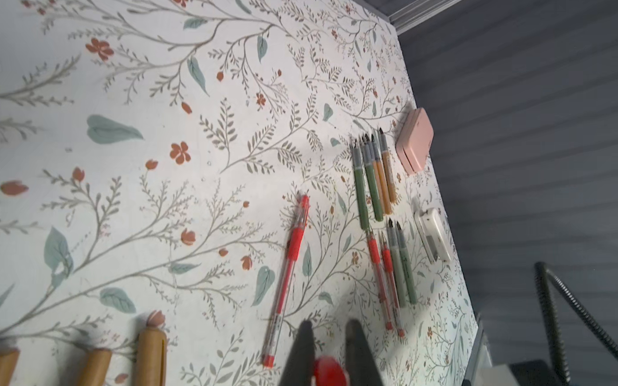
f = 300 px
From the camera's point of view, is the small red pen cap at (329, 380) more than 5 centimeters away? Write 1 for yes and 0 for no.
1
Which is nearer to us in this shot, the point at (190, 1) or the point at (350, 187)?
The point at (190, 1).
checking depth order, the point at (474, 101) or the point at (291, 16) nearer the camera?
The point at (291, 16).
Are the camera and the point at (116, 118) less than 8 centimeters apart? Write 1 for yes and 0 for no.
0
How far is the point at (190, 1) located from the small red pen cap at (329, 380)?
About 29.7 centimeters.
